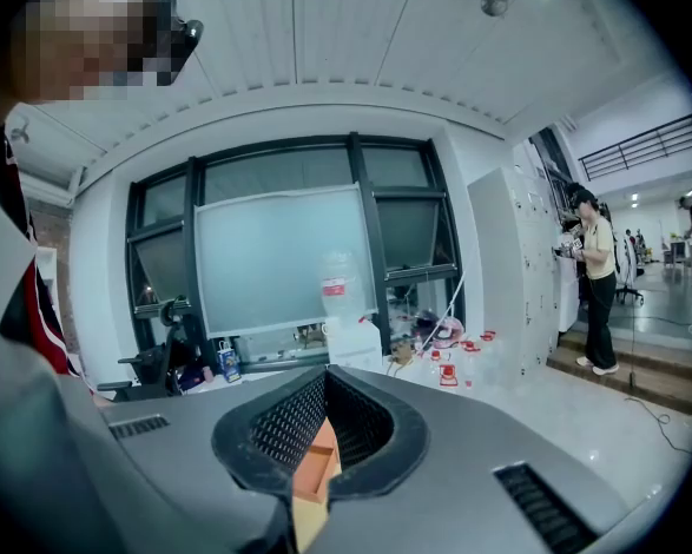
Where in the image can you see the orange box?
[312, 468]

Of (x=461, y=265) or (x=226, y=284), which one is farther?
(x=461, y=265)

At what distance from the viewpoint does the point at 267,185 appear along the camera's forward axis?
1.502m

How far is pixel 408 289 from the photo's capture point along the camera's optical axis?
2.105 m

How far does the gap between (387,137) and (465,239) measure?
4.368 feet

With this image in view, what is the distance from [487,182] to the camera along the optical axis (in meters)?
1.185

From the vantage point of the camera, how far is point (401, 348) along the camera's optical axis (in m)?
1.398

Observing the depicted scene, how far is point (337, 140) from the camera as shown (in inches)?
59.96

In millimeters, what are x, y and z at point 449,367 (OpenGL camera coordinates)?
(678, -581, -1006)

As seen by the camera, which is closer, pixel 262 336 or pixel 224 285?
pixel 224 285

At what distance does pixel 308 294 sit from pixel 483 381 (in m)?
1.660

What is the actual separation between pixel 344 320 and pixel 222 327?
3.897 ft

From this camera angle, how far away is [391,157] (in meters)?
1.758

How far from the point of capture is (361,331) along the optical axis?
3.233 feet

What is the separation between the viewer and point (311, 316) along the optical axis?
1.530m

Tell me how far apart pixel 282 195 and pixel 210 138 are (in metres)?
0.886

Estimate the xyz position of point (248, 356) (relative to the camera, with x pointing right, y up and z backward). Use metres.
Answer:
(-0.940, -0.779, -1.497)

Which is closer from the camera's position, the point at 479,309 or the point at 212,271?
the point at 212,271
